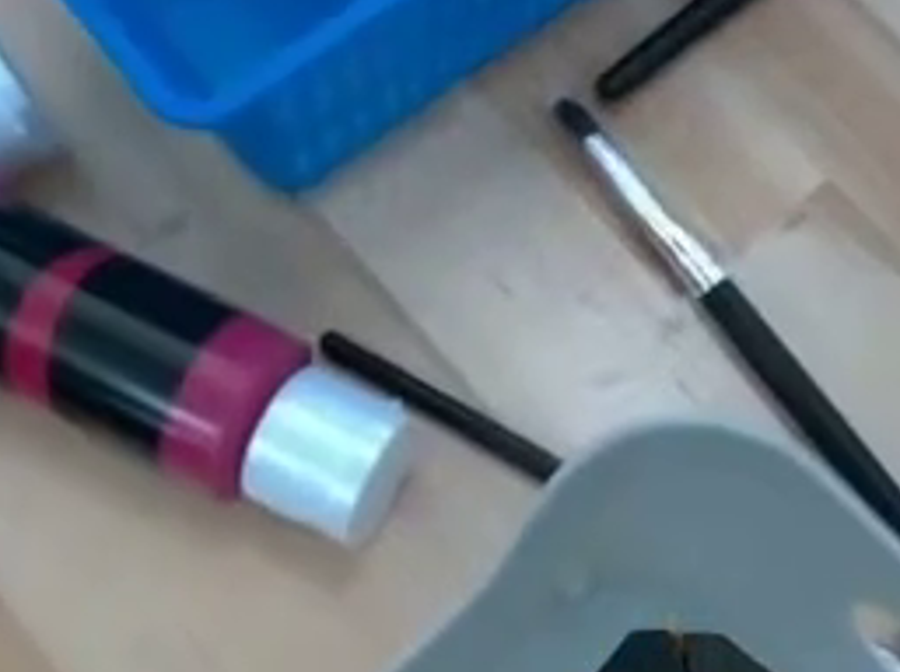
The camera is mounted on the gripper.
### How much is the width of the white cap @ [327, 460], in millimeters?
~26 millimeters

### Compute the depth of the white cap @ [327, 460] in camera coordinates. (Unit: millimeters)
~195 millimeters

